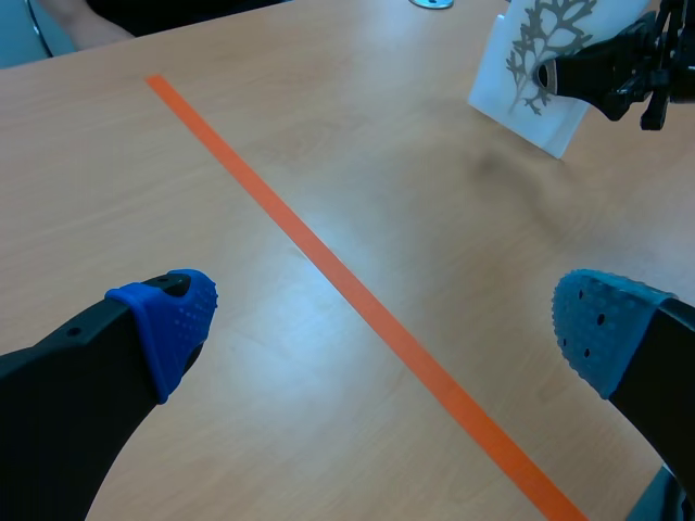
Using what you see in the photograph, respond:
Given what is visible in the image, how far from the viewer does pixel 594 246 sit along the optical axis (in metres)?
0.39

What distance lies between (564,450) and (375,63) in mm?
480

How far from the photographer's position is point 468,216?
0.40 meters

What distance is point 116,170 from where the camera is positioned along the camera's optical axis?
0.39 m

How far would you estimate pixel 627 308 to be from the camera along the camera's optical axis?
86 mm

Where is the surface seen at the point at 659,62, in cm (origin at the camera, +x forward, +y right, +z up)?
(30.4, 22.2, 14.9)

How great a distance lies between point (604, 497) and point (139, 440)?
0.29 m

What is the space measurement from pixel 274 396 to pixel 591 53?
1.160ft

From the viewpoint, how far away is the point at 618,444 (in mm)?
286

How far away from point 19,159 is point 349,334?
1.146 feet

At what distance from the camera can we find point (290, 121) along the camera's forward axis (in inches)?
18.07

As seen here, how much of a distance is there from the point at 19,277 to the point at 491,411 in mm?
361

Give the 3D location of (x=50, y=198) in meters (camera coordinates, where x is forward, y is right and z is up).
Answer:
(0.368, -0.262, 0.063)

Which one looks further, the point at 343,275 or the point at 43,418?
the point at 343,275

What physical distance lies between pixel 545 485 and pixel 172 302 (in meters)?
0.27

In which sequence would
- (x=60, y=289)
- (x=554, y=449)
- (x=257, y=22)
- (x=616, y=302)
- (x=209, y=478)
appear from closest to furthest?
(x=616, y=302) → (x=209, y=478) → (x=554, y=449) → (x=60, y=289) → (x=257, y=22)

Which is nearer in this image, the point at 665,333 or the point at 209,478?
the point at 665,333

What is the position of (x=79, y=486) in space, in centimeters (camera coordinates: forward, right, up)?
(7.0, -4.5, -3.6)

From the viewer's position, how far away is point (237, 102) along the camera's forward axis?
18.49 inches

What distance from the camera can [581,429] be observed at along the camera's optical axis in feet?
0.95

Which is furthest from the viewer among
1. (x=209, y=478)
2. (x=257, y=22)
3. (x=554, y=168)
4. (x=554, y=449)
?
(x=257, y=22)

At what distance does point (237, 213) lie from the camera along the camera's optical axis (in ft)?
1.23
